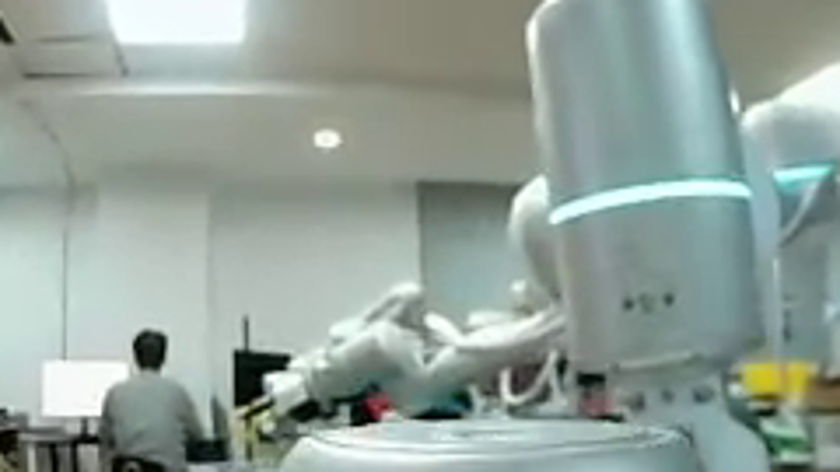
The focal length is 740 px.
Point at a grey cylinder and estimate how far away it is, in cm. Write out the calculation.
Pixel: (628, 71)
Endpoints: (552, 185), (739, 158)
Size in pixels = √((739 − 552)² + (185 − 158)²) = 189 px
True size ≈ 8.8 cm
Depth = focal length × true size / size in pixels = 740 × 8.8 / 189 = 34.5 cm
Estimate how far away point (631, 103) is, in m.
0.318
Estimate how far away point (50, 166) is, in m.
4.161
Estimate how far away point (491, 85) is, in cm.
396.1
